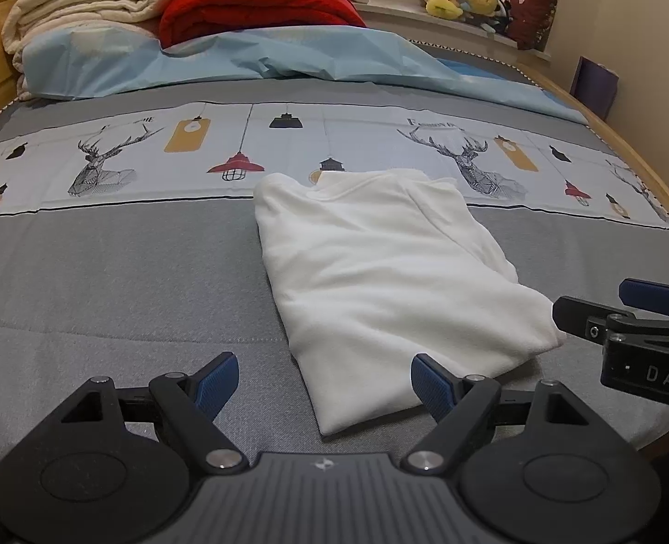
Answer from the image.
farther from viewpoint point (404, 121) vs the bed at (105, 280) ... point (404, 121)
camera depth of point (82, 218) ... 36 centimetres
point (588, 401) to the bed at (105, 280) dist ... 52 centimetres
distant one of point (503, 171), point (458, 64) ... point (458, 64)
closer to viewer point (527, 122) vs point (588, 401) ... point (588, 401)
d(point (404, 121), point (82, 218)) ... 57 centimetres
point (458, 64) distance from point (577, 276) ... 96 centimetres
